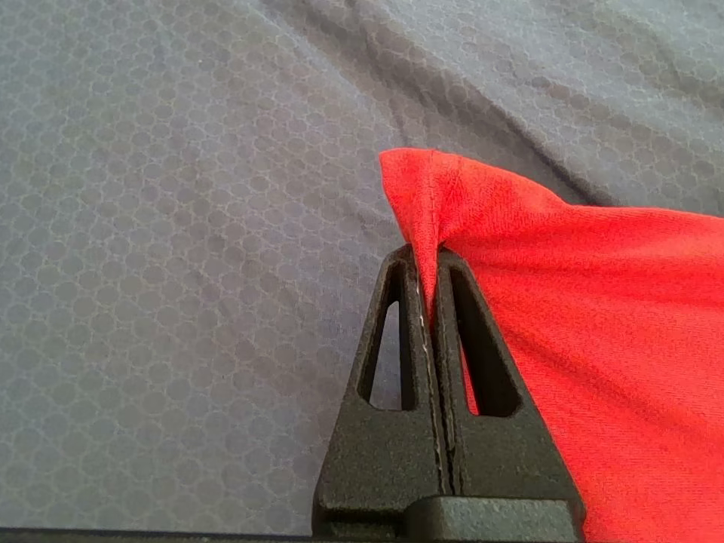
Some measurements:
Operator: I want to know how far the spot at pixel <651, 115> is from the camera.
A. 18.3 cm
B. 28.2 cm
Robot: A.
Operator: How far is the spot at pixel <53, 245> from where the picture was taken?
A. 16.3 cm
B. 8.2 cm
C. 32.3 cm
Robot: A.
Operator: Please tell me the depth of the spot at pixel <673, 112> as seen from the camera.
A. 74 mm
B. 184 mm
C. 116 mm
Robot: B.
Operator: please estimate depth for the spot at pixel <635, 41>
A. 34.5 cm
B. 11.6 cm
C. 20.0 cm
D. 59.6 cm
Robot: C.
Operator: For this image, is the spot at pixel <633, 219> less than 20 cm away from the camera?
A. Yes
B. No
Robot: A.
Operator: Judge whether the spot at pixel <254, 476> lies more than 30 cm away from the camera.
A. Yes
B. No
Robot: B.
